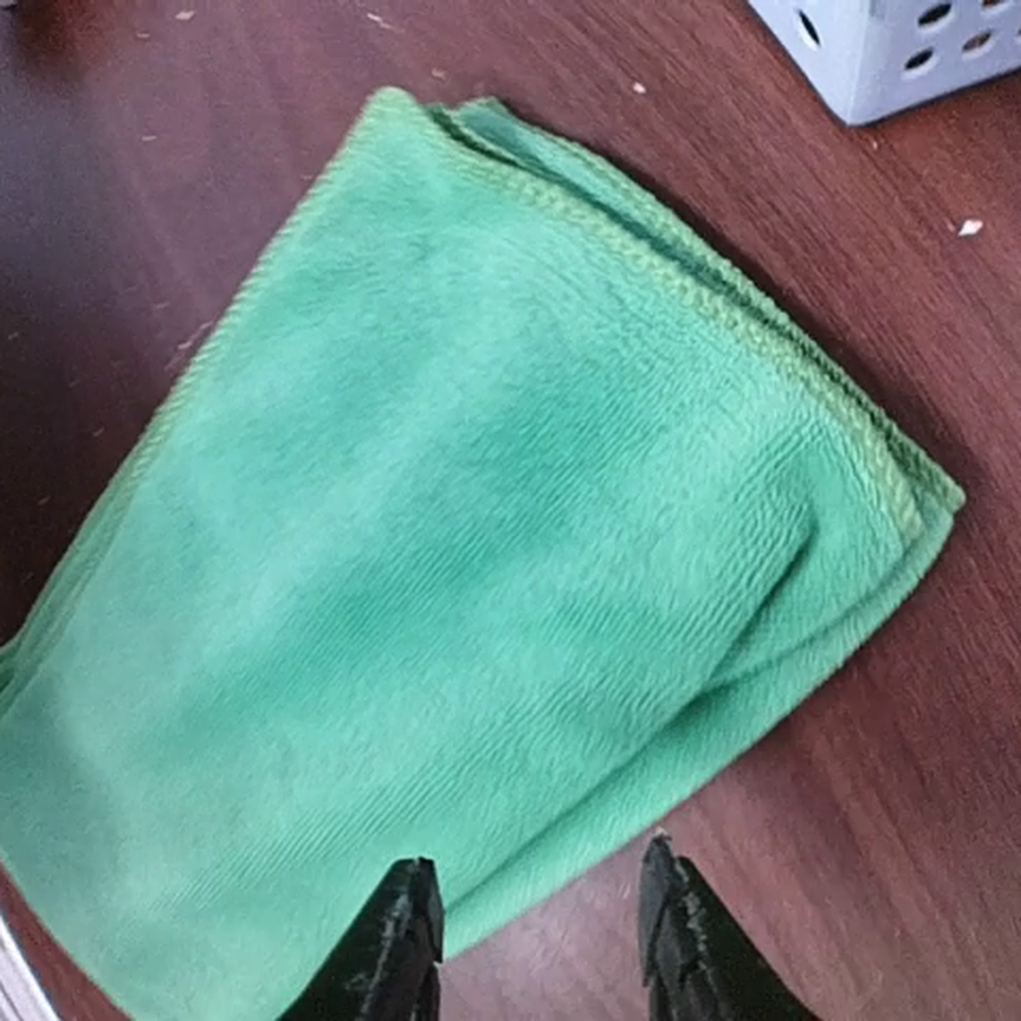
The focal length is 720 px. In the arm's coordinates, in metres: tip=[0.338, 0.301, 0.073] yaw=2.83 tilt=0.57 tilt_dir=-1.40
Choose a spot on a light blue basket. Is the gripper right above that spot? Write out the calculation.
Light blue basket: at (875, 58)
Spot straight below the gripper: (603, 801)
Error right in the picture ≈ 0.058 m
Error up in the picture ≈ 0.132 m
Picture right, in the arm's axes = (cos(yaw), sin(yaw)) = (cos(2.83), sin(2.83)) = (-0.952, 0.307)
Picture up, in the arm's axes = (-sin(yaw), cos(yaw)) = (-0.307, -0.952)
Move = error right × picture right + error up × picture up = 0.058 × (-0.952, 0.307) + 0.132 × (-0.307, -0.952) = (-0.096, -0.108) m
New position = tip + move = (0.338, 0.301) + (-0.096, -0.108) = (0.242, 0.193) m
Distance to move = √((-0.096)² + (-0.108)²) = 0.144 m
Lined up (within 0.02 m)? 0.144 ≥ 0.02, so no
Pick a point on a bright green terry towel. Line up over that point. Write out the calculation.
Bright green terry towel: at (503, 520)
Spot straight below the gripper: (603, 801)
Error right in the picture ≈ -0.018 m
Error up in the picture ≈ 0.055 m
Picture right, in the arm's axes = (cos(yaw), sin(yaw)) = (cos(2.83), sin(2.83)) = (-0.952, 0.307)
Picture up, in the arm's axes = (-sin(yaw), cos(yaw)) = (-0.307, -0.952)
Move = error right × picture right + error up × picture up = -0.018 × (-0.952, 0.307) + 0.055 × (-0.307, -0.952) = (0.000, -0.058) m
New position = tip + move = (0.338, 0.301) + (0.000, -0.058) = (0.338, 0.243) m
Distance to move = √(0.000² + (-0.058)²) = 0.058 m
Lined up before the move (within 0.02 m)? 0.058 ≥ 0.02, so no
